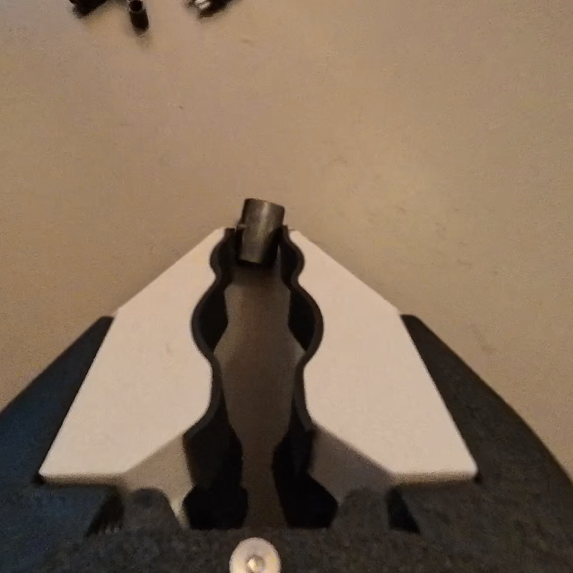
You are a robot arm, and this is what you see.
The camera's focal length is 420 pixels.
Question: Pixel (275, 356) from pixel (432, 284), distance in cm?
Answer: 7 centimeters

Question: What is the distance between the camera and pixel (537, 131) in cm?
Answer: 19 centimeters

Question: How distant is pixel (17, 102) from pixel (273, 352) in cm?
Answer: 14 centimeters

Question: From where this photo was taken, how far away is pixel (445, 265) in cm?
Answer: 17 centimeters

